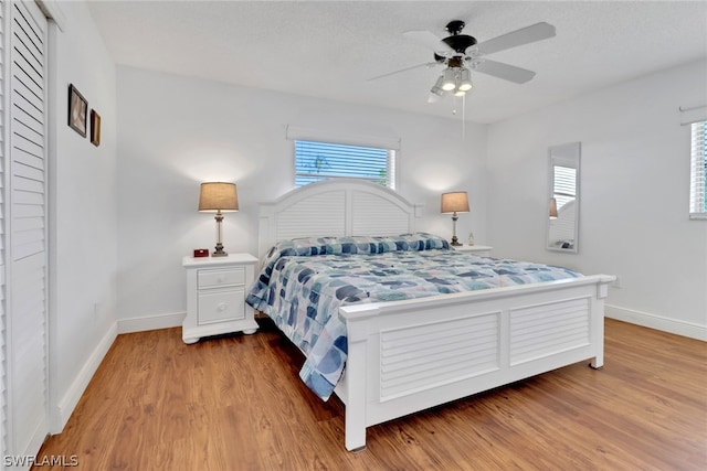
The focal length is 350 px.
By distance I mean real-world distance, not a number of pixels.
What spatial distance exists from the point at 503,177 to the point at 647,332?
2385mm

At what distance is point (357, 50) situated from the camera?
2.74 meters

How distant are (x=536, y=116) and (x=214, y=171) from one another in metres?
3.78

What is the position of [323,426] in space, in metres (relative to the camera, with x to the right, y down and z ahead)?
(-0.15, 0.95, 1.74)

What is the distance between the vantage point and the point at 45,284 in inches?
63.7

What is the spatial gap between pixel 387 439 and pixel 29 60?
227 cm

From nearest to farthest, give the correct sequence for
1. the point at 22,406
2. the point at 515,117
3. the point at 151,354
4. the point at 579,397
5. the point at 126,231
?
the point at 22,406 → the point at 579,397 → the point at 151,354 → the point at 126,231 → the point at 515,117

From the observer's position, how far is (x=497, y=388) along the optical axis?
2.12 m

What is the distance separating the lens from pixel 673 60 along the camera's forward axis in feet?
9.61

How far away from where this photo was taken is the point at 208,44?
2.67 m

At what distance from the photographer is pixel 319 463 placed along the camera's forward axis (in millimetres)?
1471

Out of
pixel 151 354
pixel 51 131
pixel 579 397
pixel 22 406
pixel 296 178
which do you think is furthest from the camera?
pixel 296 178

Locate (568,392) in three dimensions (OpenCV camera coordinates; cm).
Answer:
(128, 93, 207)

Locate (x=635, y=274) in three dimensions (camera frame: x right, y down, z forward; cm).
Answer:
(273, 37, 337)

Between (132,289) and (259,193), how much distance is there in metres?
1.45

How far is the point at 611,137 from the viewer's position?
3.53m

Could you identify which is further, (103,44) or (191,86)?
(191,86)

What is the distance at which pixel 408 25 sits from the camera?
7.84 ft

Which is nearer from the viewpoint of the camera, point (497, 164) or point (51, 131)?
point (51, 131)

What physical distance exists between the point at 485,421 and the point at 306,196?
2622 mm

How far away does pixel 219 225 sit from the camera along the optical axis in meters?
3.25

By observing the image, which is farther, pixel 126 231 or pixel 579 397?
pixel 126 231

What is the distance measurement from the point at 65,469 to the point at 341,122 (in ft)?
11.6
